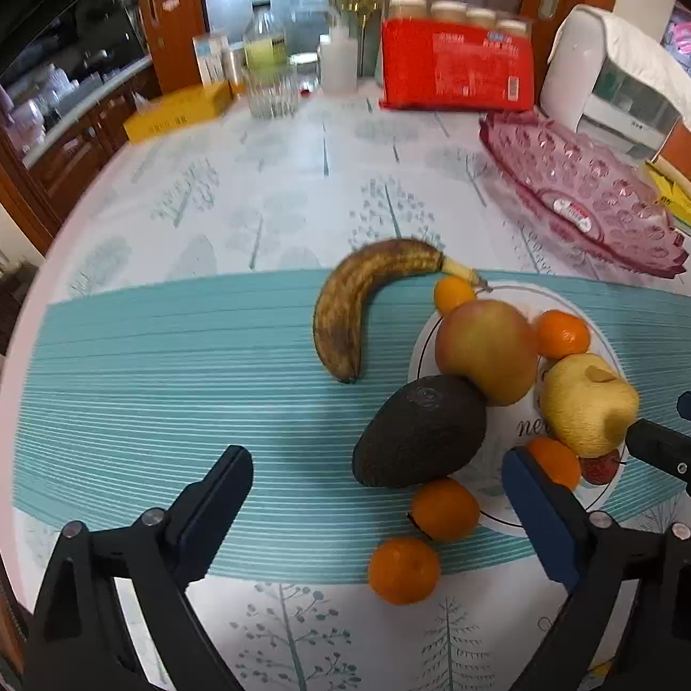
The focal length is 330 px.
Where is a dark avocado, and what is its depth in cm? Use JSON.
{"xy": [427, 432], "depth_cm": 16.0}
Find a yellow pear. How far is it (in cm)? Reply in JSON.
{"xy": [589, 406], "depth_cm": 16.0}
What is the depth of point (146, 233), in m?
0.27
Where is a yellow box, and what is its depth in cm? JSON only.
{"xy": [167, 118], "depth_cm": 34.5}
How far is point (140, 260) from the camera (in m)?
0.25
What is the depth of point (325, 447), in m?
0.20
